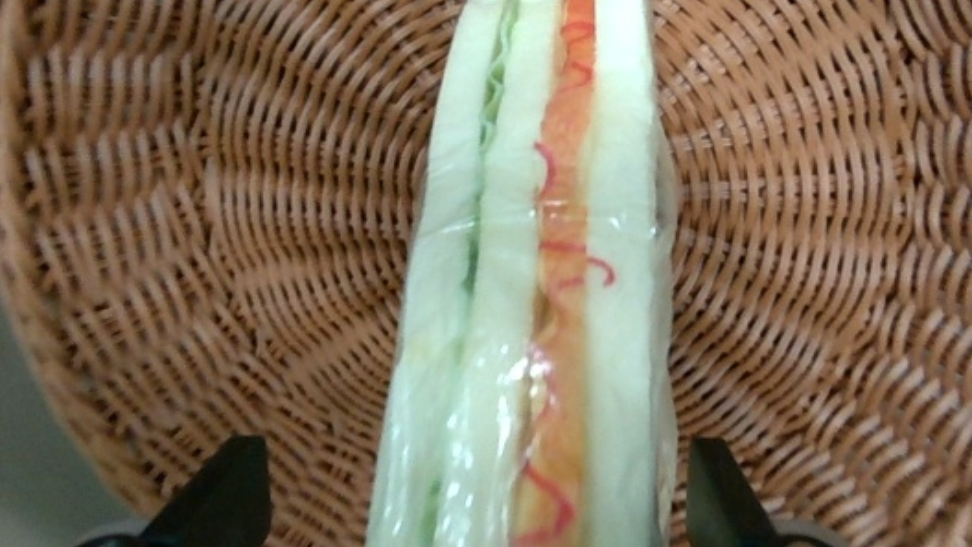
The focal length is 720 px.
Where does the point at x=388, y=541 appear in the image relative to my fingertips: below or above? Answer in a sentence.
The point at x=388, y=541 appears below the fingertips in the image.
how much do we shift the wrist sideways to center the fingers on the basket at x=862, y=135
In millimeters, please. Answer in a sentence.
With respect to the gripper tips, the lateral displacement of the basket at x=862, y=135 is 102 mm right.
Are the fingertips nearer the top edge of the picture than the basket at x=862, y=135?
No.
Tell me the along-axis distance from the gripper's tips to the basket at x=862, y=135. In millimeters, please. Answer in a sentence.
Along the tool axis, the basket at x=862, y=135 sits beyond the tool tip by 45 mm.
